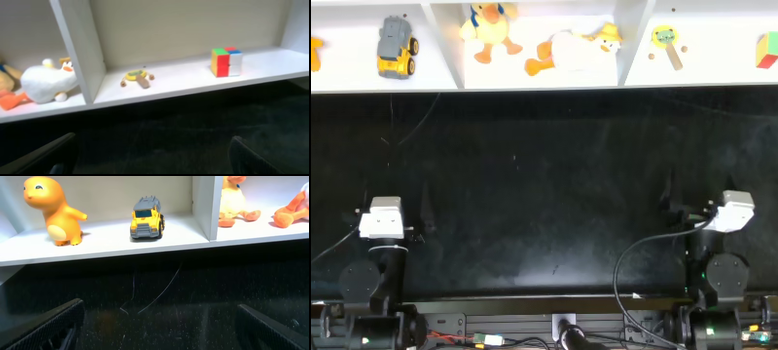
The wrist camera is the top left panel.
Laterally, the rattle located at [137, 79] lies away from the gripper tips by 0.041 metres to the left.
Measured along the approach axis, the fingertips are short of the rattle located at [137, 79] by 0.249 metres.
